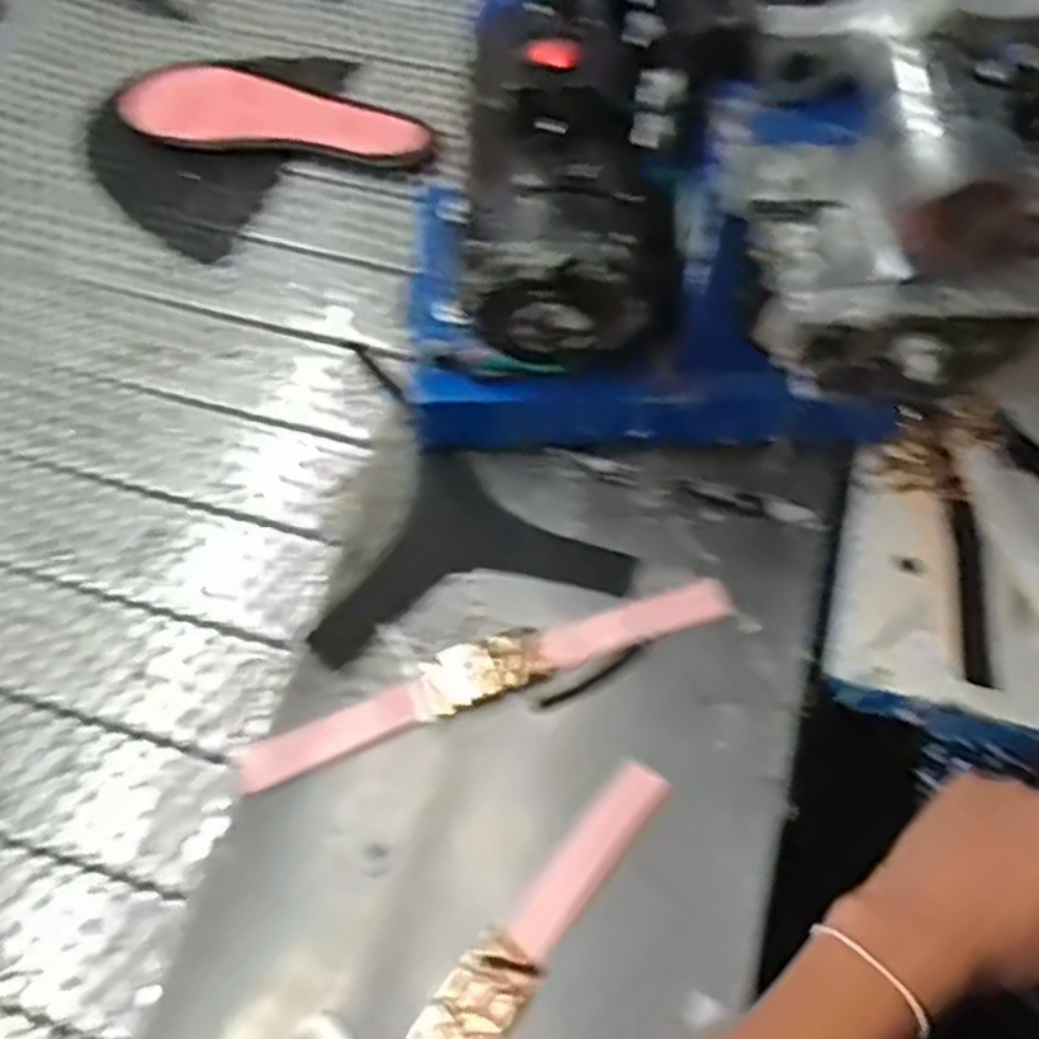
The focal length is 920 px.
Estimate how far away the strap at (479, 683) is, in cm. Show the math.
Endpoints: (237, 765), (719, 582)
Actual size ≈ 25.9 cm
Size in pixels = √((719 − 237)² + (765 − 582)²) = 516 px
Depth = focal length × actual size ÷ size in pixels = 920 × 25.9 ÷ 516 = 46.2 cm
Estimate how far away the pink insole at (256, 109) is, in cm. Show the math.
Endpoints: (115, 99), (433, 127)
Actual size ≈ 22.9 cm
Size in pixels = √((433 − 115)² + (127 − 99)²) = 319 px
Depth = focal length × actual size ÷ size in pixels = 920 × 22.9 ÷ 319 = 66.0 cm
